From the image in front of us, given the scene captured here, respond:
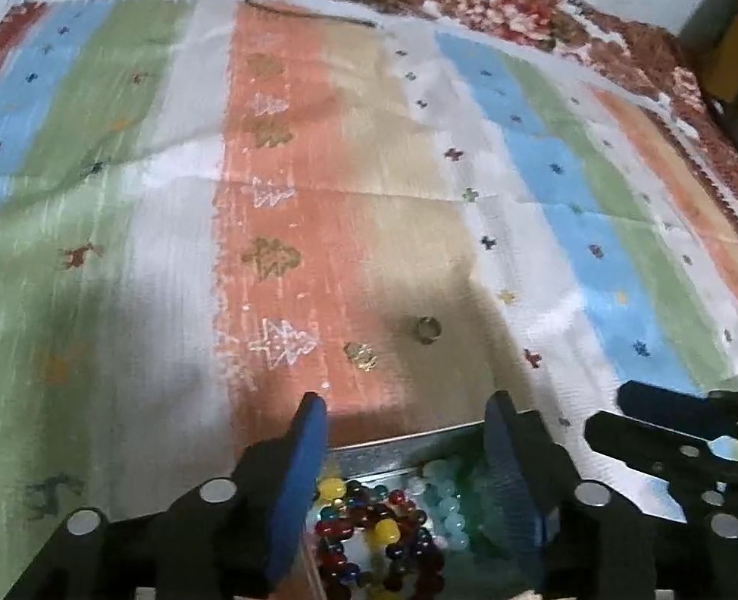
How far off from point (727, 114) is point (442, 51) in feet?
3.076

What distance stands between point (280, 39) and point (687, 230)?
0.624 m

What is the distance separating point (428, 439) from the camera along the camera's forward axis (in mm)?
221

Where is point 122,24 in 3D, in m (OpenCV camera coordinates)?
(-0.322, -0.344, 0.457)

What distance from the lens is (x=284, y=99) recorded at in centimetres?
44.8

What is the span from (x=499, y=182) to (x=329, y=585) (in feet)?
1.308

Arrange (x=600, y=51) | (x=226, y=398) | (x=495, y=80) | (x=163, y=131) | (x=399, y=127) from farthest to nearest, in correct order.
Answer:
(x=600, y=51) > (x=495, y=80) > (x=399, y=127) > (x=163, y=131) > (x=226, y=398)

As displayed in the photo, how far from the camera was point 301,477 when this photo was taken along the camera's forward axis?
0.312 feet

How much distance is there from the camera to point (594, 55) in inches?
33.93

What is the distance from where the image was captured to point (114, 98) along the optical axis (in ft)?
1.233

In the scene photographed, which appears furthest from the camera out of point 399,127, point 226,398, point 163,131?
point 399,127

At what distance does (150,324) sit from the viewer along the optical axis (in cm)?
26.9

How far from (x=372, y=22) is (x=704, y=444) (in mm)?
689

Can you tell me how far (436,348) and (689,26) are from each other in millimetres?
1453

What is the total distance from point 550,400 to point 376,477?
0.148 m

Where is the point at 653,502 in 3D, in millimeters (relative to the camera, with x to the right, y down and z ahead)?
(213, 156, 282)

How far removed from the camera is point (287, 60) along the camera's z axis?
0.487 metres

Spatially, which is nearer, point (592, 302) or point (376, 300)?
point (376, 300)

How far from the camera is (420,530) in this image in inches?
9.34

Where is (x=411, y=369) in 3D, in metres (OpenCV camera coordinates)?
(0.028, 0.047, 0.310)

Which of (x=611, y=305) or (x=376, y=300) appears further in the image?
(x=611, y=305)

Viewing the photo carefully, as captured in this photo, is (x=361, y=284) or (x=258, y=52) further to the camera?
(x=258, y=52)

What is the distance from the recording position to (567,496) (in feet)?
0.249
